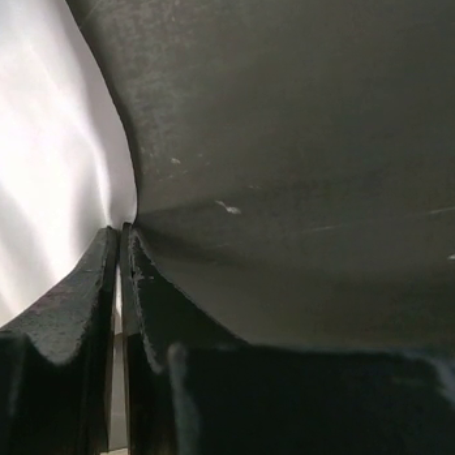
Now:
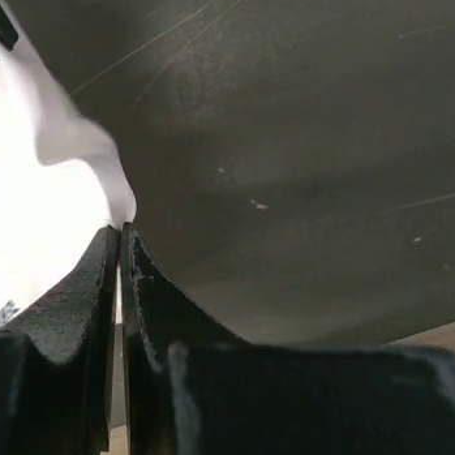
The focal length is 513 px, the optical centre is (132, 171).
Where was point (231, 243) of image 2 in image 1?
[194, 257]
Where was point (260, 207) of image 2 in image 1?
[231, 211]
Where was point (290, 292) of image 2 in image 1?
[274, 320]
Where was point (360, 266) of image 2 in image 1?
[370, 290]
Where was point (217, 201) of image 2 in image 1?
[172, 202]
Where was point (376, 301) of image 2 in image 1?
[391, 335]
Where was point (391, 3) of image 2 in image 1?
out of view
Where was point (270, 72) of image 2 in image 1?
[238, 19]
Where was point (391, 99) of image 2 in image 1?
[422, 55]
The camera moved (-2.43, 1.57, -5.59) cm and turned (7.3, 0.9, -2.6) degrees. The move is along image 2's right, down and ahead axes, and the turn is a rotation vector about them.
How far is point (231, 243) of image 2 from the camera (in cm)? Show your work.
Same point in image 1: (194, 257)
Lens distortion: small
Corrected for the turn = (194, 257) rotated by (-7.3, -0.9, 2.6) degrees = (182, 328)
Disparity in y = 328 - 243 = 85 px
Pixels from centre = 328 - 171 = 157 px
Depth = (focal length × move down - pixels from centre × move ahead) / disparity = (513 × 1.57 - 157 × (-5.59)) / 85 = (805.41 - (-877.63)) / 85 = 1683.04 / 85 = 19.8 cm
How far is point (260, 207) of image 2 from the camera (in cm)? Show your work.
Same point in image 1: (231, 211)
Lens distortion: small
Corrected for the turn = (231, 211) rotated by (-7.3, -0.9, 2.6) degrees = (221, 282)
Disparity in y = 282 - 207 = 75 px
Pixels from centre = 282 - 171 = 111 px
Depth = (focal length × move down - pixels from centre × move ahead) / disparity = (513 × 1.57 - 111 × (-5.59)) / 75 = (805.41 - (-620.49)) / 75 = 1425.9 / 75 = 19.0 cm
